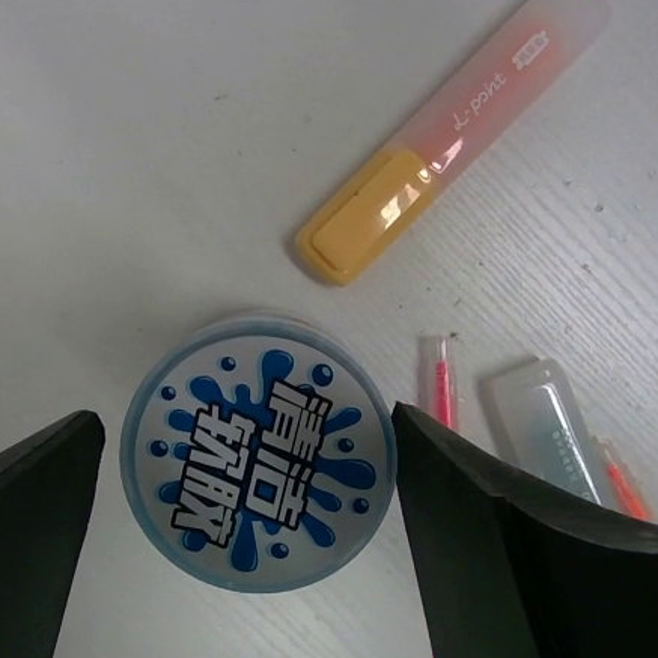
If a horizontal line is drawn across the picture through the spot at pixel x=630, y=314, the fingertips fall below it.
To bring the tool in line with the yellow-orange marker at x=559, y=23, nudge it right.
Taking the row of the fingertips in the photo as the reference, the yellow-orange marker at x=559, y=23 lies above it.
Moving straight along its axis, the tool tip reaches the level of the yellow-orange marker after 11 centimeters.
